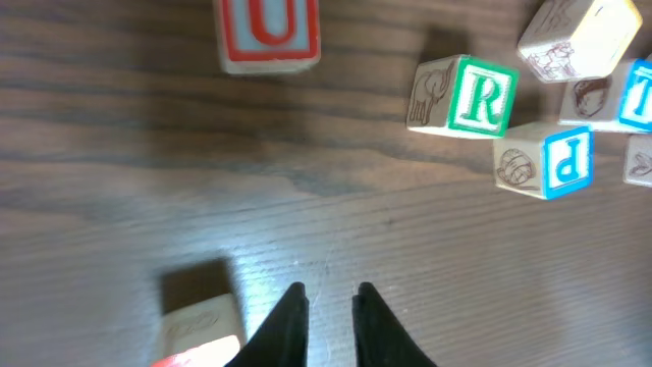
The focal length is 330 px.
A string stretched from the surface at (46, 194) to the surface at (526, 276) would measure 24.2 cm.
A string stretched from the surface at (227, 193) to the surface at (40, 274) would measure 7.3 cm.
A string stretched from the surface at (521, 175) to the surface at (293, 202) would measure 10.9 cm.
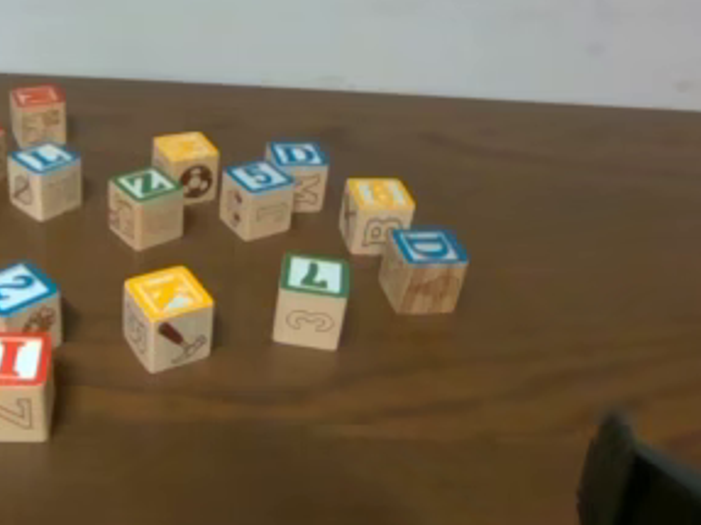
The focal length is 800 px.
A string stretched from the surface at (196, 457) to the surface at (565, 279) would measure 23.0 cm.
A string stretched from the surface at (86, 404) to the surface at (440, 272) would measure 17.2 cm.
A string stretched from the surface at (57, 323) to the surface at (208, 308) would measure 6.5 cm.
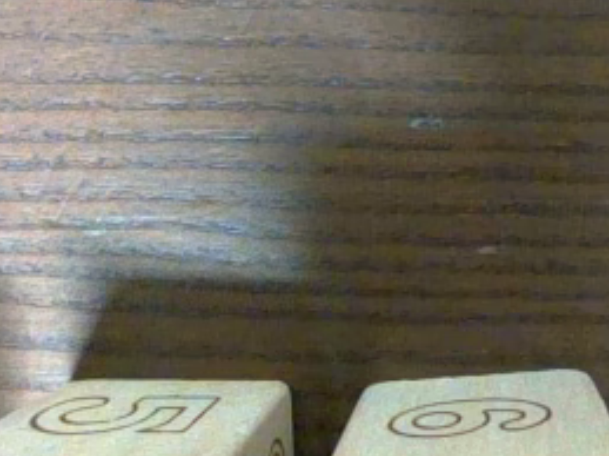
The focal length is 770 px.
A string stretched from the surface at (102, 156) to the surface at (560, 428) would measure 6.6 cm.
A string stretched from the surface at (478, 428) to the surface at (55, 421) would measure 4.7 cm.
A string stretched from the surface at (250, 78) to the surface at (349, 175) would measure 1.7 cm.
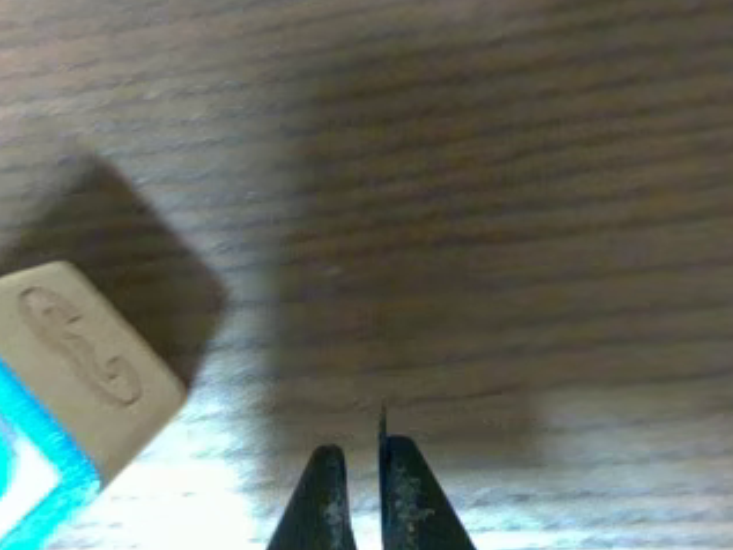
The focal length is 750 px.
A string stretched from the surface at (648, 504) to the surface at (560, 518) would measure 1.2 cm.
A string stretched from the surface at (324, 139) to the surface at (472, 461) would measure 5.0 cm.
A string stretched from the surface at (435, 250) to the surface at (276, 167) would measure 2.5 cm.
